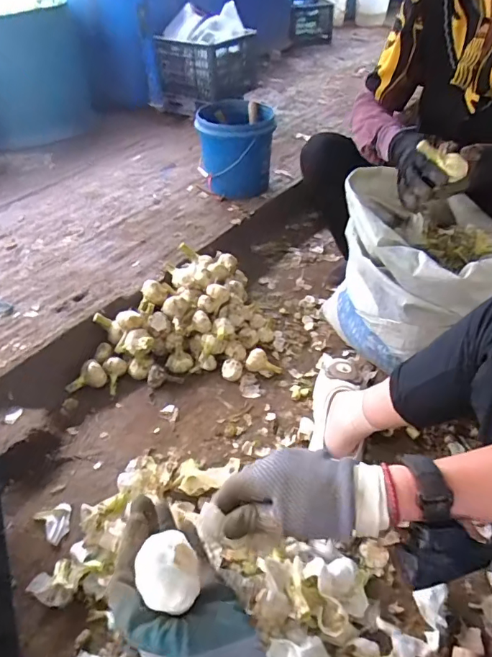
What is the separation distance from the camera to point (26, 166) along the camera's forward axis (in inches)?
63.91

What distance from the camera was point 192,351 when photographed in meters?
1.106

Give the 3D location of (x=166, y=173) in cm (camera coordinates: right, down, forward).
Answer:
(-28.6, -55.5, 162.7)

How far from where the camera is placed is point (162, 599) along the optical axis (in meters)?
0.320

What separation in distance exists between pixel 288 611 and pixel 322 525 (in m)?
0.328

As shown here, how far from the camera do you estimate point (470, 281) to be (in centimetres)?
68.6

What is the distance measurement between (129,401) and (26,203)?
0.873 meters

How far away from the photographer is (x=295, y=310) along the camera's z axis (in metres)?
1.225

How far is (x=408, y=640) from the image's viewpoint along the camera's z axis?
618 mm

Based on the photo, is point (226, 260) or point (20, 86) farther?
point (20, 86)

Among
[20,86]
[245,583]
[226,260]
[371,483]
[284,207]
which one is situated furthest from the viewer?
[20,86]

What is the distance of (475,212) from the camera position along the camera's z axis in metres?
0.899

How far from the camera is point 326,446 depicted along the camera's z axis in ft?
2.643

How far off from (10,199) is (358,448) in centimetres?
136.8

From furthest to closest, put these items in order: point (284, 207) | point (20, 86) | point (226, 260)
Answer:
1. point (20, 86)
2. point (284, 207)
3. point (226, 260)

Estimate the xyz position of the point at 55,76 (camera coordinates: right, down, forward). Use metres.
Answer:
(-0.731, -0.962, 1.732)

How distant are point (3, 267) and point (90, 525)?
2.613 ft

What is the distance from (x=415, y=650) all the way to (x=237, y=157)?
1.236 metres

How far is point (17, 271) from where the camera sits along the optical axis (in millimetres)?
1203

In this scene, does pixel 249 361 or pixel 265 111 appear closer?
pixel 249 361

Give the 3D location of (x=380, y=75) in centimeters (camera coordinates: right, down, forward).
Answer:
(30.0, -56.3, 100.8)

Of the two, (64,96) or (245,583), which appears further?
(64,96)

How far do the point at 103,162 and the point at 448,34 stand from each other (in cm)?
118.6
